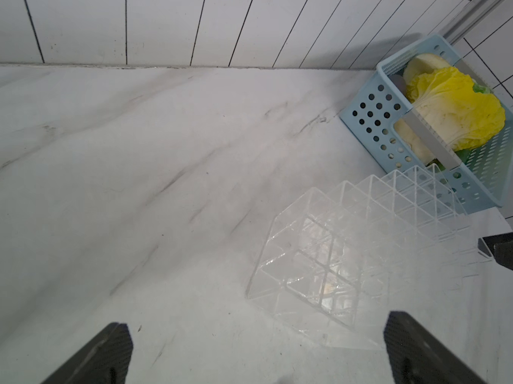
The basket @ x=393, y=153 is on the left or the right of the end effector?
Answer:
right
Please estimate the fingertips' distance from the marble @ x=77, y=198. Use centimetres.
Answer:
about 16.4 centimetres
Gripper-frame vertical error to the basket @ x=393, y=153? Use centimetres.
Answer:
down: 2.7 centimetres
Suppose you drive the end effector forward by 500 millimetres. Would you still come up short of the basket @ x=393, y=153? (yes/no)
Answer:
no
